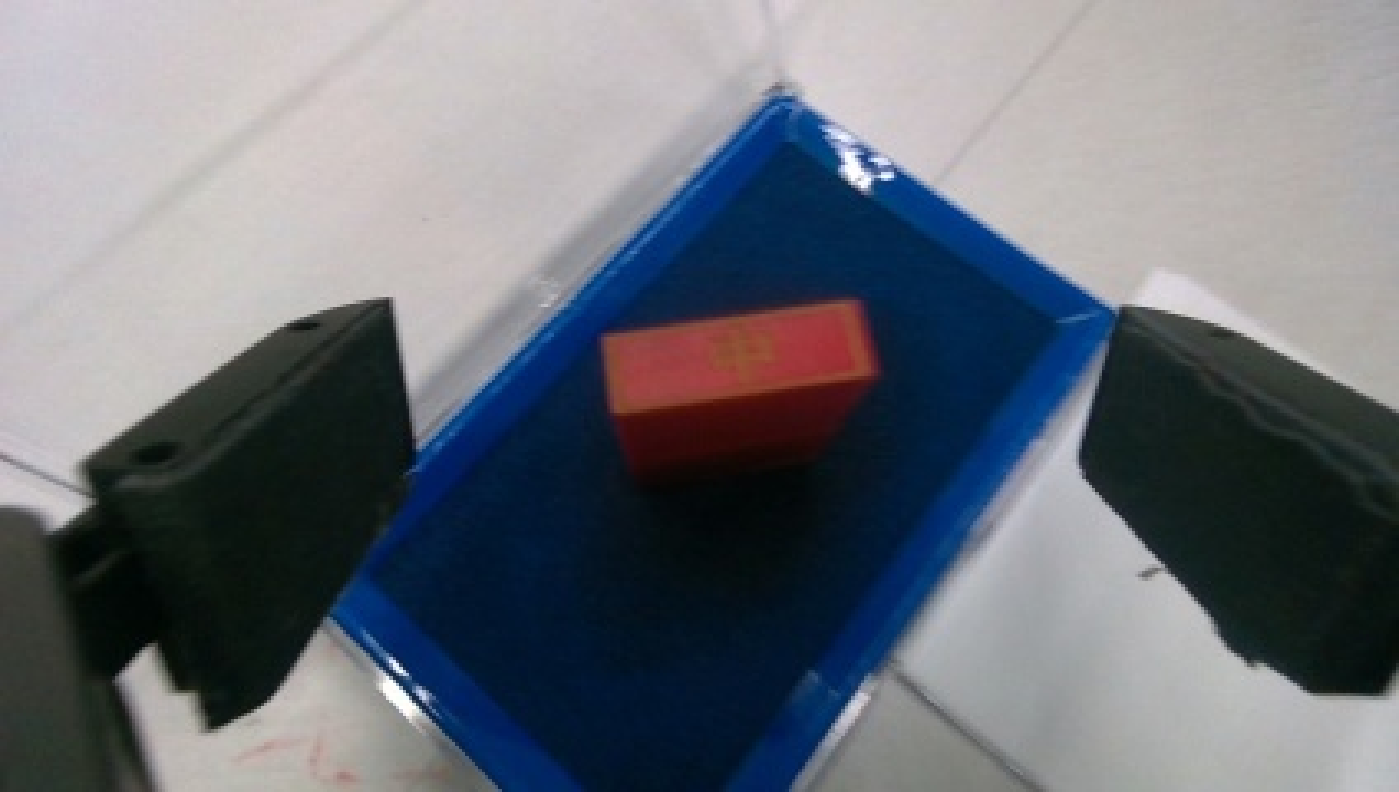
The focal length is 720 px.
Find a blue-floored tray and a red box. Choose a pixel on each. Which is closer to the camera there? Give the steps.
Blue-floored tray: at (635, 635), depth ≈ 11.7 cm
Red box: at (737, 387), depth ≈ 9.2 cm
Depths: 9.2 < 11.7
Closer to the camera: red box
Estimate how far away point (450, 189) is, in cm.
16.3
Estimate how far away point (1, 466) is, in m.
0.14
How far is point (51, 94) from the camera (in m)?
0.17
